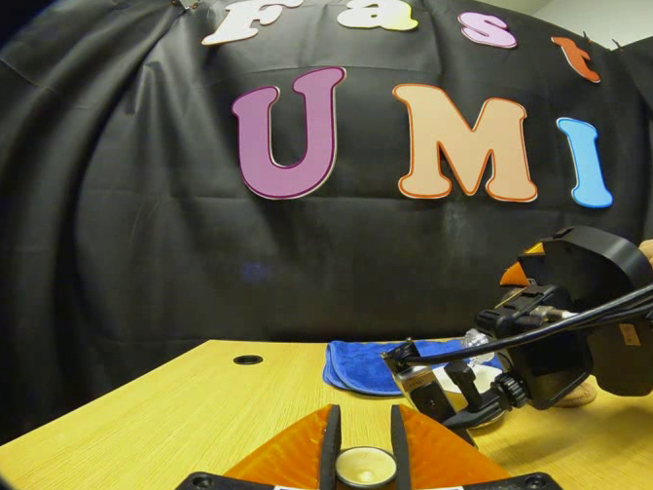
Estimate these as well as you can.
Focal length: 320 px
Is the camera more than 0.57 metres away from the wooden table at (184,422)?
No.

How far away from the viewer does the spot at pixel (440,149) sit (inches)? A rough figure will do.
Looks like 24 inches.

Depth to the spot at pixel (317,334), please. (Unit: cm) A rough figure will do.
The spot at pixel (317,334) sits about 63 centimetres away.

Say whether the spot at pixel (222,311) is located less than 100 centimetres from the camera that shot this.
Yes.

